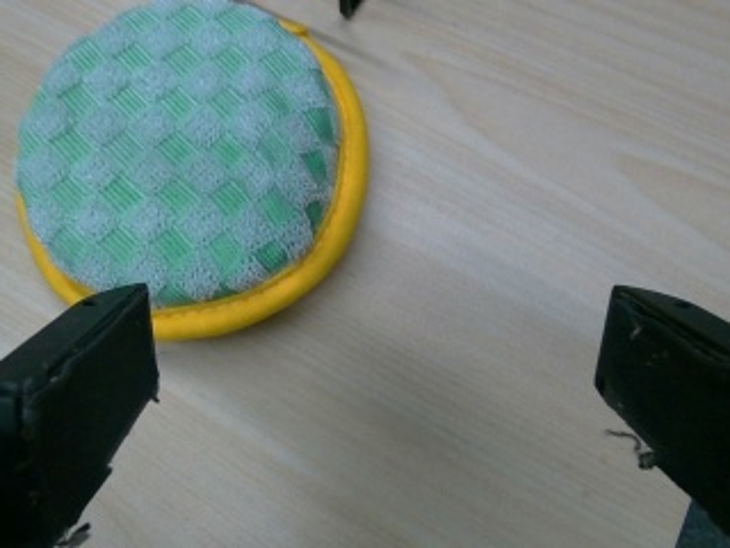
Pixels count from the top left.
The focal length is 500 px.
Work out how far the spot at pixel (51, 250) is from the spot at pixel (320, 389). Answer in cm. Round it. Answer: 9 cm
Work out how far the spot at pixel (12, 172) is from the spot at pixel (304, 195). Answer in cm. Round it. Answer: 12 cm
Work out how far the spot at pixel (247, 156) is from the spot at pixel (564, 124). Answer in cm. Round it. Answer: 12 cm
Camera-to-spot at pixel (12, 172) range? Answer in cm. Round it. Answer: 18 cm
